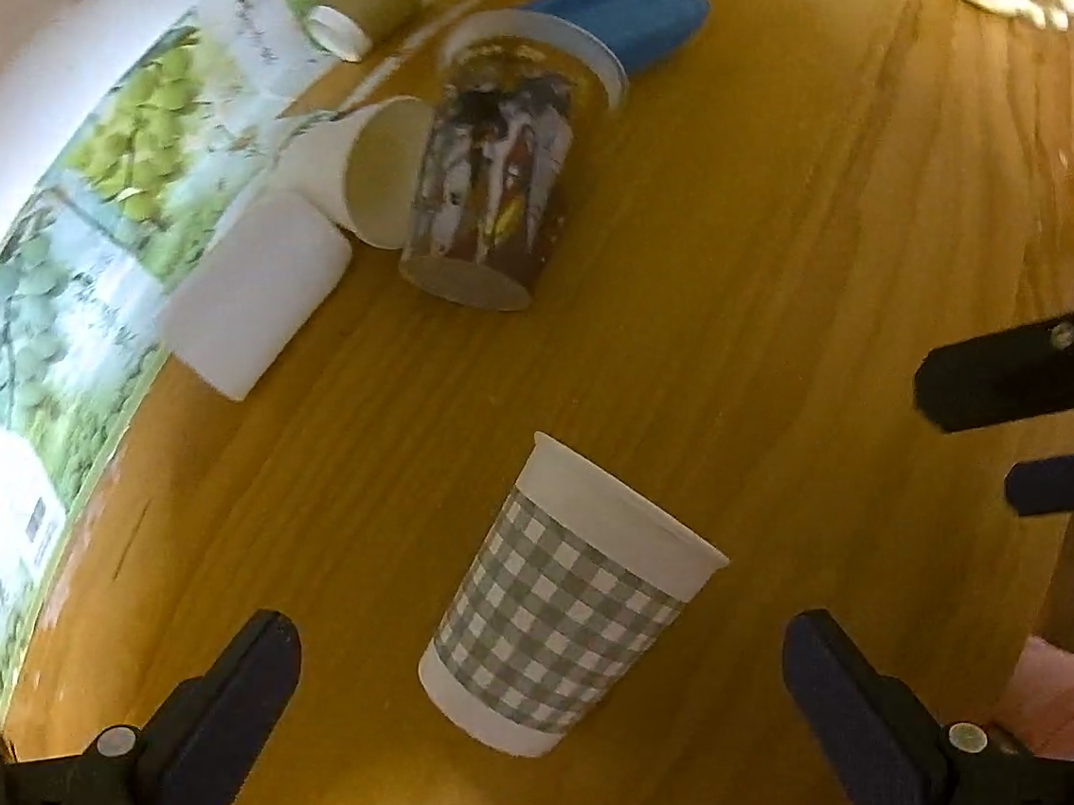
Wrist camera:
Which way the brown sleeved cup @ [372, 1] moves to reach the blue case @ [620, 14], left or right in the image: right.
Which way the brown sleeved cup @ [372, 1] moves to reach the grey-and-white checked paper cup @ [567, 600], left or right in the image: right.
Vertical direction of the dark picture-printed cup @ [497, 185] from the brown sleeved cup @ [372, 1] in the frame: down
